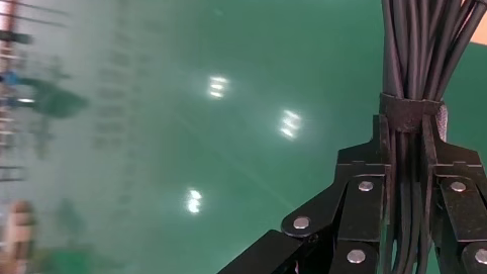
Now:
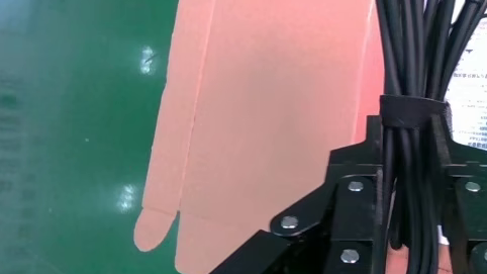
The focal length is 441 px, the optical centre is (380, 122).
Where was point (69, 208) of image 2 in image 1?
[301, 8]
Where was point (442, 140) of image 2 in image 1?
on the gripper
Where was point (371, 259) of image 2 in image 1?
on the gripper
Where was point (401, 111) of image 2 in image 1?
moved
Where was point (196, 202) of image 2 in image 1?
out of view
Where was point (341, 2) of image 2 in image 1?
out of view
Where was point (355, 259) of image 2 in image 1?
on the gripper
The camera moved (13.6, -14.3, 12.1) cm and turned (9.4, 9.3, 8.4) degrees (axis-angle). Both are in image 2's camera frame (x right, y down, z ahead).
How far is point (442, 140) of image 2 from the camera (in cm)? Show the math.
In image 1: it moves with the camera, so can't triangulate
Depth by eye ≈ 14.3 cm
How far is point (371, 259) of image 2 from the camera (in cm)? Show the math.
In image 1: it moves with the camera, so can't triangulate
Depth by eye ≈ 9.4 cm
